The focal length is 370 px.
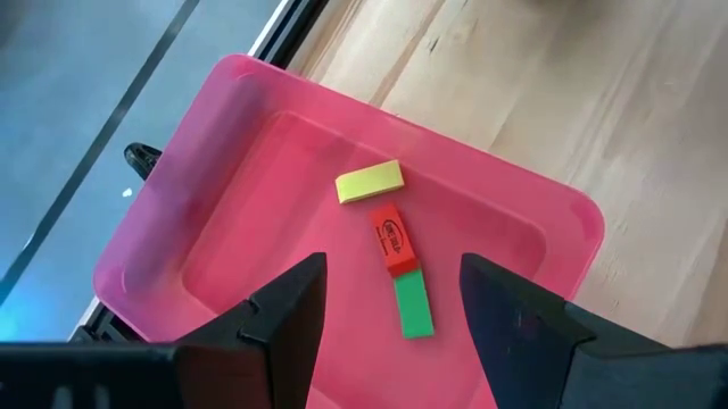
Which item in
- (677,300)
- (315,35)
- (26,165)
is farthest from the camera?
(26,165)

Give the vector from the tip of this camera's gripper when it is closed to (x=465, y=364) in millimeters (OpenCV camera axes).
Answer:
(52, 80, 122)

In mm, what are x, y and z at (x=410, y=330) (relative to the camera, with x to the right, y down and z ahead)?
(28, 79, 237)

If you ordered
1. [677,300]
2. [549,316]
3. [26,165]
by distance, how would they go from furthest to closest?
[26,165]
[677,300]
[549,316]

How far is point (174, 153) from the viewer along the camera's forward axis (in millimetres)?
258

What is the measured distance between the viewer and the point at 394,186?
262 mm

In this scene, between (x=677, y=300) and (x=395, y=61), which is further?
(x=395, y=61)

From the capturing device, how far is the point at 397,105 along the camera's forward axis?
0.923 ft

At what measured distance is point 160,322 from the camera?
28.6 cm

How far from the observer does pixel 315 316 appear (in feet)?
0.287

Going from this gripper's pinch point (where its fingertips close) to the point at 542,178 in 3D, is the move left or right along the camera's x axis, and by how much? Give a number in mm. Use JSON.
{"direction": "right", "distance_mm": 78}

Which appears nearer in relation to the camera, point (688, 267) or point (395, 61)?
point (688, 267)

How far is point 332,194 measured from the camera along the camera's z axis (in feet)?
0.919

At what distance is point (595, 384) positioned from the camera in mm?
54

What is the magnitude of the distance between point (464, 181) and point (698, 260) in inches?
5.54

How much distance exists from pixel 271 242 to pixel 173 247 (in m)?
0.083

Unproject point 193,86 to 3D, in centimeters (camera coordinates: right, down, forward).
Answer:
(-72.2, -50.6, 153.1)

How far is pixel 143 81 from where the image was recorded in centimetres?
160.8

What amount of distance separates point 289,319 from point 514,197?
0.204 metres

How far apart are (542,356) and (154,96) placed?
1.856m

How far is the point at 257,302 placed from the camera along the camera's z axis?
0.073m

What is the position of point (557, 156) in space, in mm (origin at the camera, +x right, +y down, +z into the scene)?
(127, -34, 244)

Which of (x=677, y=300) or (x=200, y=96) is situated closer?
(x=677, y=300)

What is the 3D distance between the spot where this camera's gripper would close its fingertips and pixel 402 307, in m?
0.140

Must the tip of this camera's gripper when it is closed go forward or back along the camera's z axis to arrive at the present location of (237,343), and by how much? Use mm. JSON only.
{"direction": "back", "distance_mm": 52}

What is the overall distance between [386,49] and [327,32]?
5.8 centimetres

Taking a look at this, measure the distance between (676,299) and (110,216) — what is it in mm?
1781
